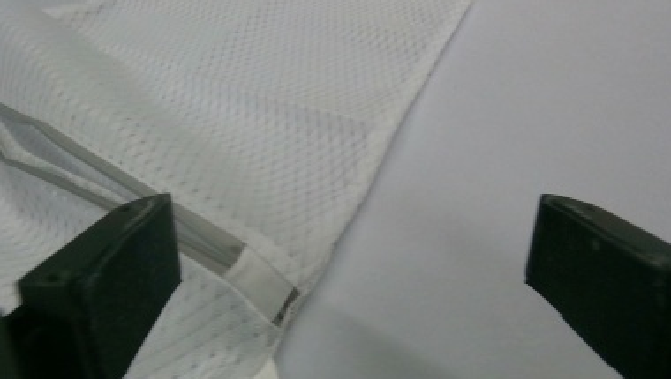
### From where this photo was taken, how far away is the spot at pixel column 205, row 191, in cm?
18.2 cm.

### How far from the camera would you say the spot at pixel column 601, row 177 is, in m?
0.186 m.

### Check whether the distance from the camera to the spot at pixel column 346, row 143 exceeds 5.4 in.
Yes.

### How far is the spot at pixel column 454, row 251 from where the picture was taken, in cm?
16.3 cm.

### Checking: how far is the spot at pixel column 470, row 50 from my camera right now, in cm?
26.1 cm.

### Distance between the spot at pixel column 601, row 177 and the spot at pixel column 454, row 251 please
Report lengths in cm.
8.7 cm.

